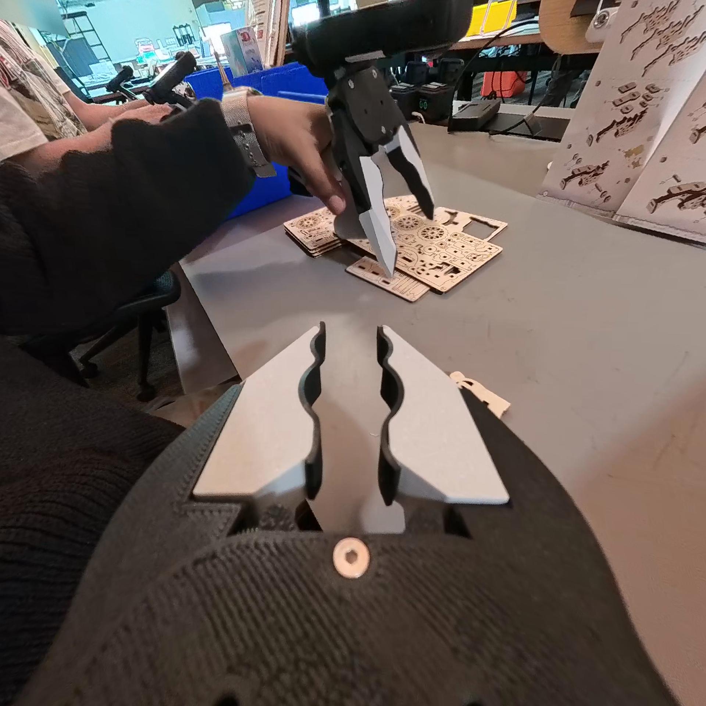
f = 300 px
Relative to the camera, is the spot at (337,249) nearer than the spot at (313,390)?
No.
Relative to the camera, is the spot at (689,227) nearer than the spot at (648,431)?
No.
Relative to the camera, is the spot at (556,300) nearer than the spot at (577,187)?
Yes.
